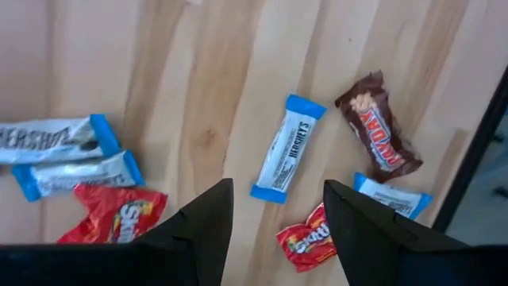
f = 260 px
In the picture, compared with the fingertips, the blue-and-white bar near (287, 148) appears higher.
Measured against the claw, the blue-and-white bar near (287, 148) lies right.
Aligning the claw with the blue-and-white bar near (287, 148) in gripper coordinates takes 1.6 centimeters to the right and 2.1 centimeters down.
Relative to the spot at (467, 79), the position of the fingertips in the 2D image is lower.
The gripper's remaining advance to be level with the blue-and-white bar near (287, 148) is 10.5 centimeters.
